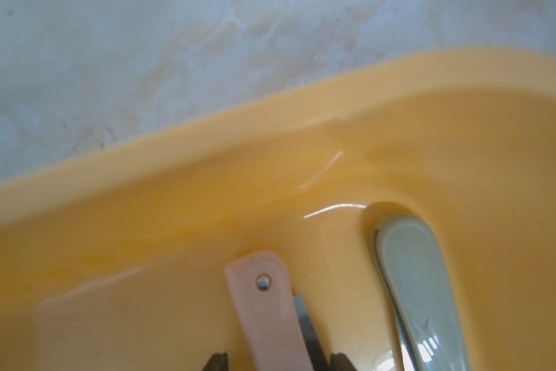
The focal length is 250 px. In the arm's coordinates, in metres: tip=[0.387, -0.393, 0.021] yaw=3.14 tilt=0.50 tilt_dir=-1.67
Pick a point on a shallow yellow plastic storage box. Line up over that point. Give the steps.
Shallow yellow plastic storage box: pixel (66, 310)
Where the gripper would land: (266, 354)
Gap right in the picture ≈ -0.072 m
Gap up in the picture ≈ 0.017 m
Picture right, in the arm's axes = (cos(yaw), sin(yaw)) = (cos(3.14), sin(3.14)) = (-1.000, 0.002)
Picture up, in the arm's axes = (-sin(yaw), cos(yaw)) = (-0.002, -1.000)
Move = gap right × picture right + gap up × picture up = -0.072 × (-1.000, 0.002) + 0.017 × (-0.002, -1.000) = (0.072, -0.017) m
New position = tip + move = (0.387, -0.393) + (0.072, -0.017) = (0.459, -0.410) m
Distance to move = √(0.072² + (-0.017)²) = 0.074 m
Lined up already (within 0.02 m)? 0.074 ≥ 0.02, so no
